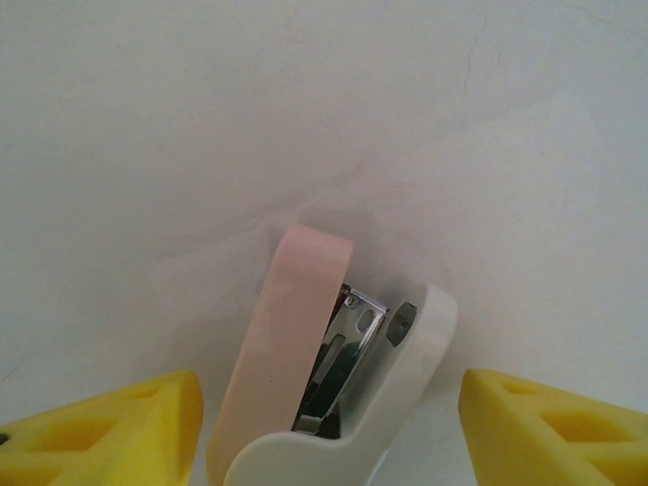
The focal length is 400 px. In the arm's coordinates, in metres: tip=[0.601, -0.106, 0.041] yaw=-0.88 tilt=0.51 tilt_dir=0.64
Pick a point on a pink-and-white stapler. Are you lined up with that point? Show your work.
Pink-and-white stapler: at (294, 334)
Going straight down, the gripper lands at: (331, 390)
Gap right in the picture: about -0.008 m
Gap up in the picture: about 0.016 m
Picture right, in the arm's axes = (cos(yaw), sin(yaw)) = (cos(-0.88), sin(-0.88)) = (0.637, -0.771)
Picture up, in the arm's axes = (-sin(yaw), cos(yaw)) = (0.771, 0.637)
Move = gap right * picture right + gap up * picture up = -0.008 * (0.637, -0.771) + 0.016 * (0.771, 0.637) = (0.007, 0.016) m
New position = tip + move = (0.601, -0.106) + (0.007, 0.016) = (0.608, -0.090) m
Length of the move = sqrt(0.007^2 + 0.016^2) = 0.017 m
Lined up (within 0.02 m)? 0.017 < 0.02, so yes
